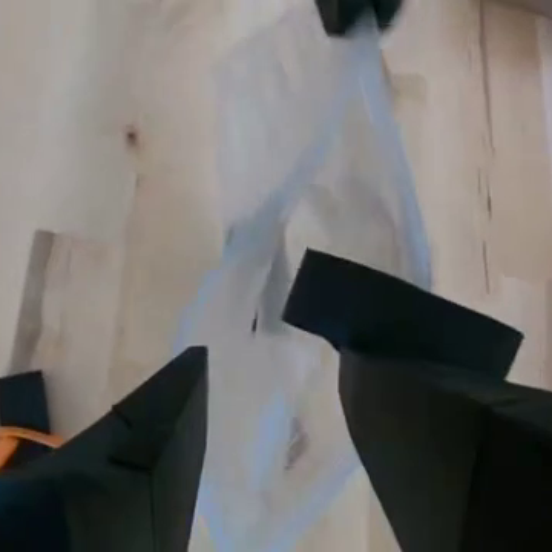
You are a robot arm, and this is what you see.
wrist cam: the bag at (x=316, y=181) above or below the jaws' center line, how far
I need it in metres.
Around 0.009 meters up, I think.
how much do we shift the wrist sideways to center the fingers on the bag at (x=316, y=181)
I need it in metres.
From here, 0.040 meters right.
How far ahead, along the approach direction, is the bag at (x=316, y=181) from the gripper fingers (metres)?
The bag at (x=316, y=181) is 0.184 meters ahead.
